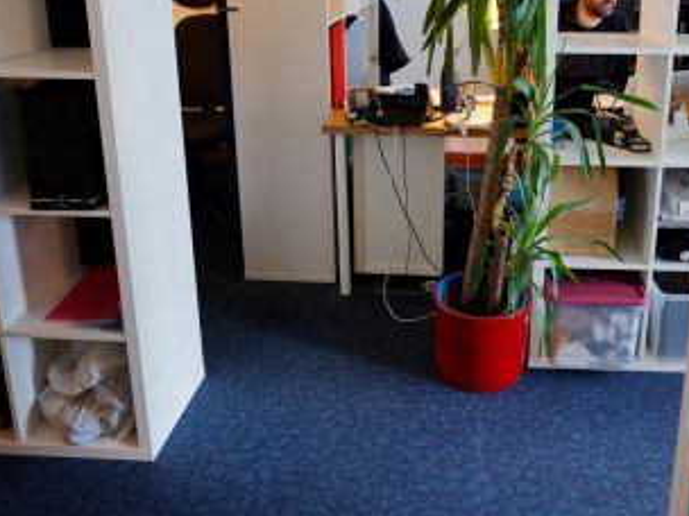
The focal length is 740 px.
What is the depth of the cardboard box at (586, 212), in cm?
257.4
